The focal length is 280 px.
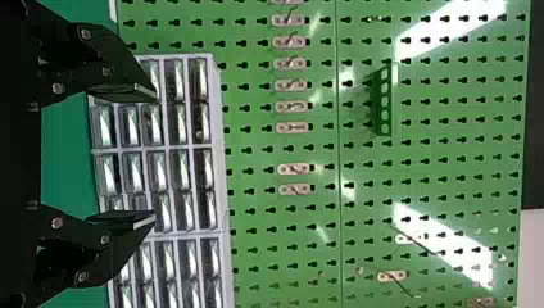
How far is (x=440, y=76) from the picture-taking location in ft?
2.34

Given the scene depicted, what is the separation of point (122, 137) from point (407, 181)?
688 mm

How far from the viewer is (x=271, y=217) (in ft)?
2.35

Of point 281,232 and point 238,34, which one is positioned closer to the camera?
point 238,34

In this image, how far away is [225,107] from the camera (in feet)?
2.27

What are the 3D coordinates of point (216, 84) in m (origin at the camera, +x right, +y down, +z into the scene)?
(-0.122, -0.154, 0.589)

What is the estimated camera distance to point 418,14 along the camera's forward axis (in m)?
0.69

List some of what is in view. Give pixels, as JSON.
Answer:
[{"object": "white drawer cabinet", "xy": [218, 128]}]

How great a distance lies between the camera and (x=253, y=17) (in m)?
0.67

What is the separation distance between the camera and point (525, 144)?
829mm

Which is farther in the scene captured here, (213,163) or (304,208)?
(304,208)

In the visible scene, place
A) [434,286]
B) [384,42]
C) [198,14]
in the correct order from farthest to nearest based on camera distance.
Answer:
[434,286] → [384,42] → [198,14]

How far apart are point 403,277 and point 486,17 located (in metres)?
0.72

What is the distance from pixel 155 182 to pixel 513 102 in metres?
0.91

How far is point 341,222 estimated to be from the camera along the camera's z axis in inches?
28.80

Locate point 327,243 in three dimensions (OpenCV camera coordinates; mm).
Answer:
(145, 231, 738)

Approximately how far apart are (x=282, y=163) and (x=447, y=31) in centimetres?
54.1

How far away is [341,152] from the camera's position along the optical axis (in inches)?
28.05
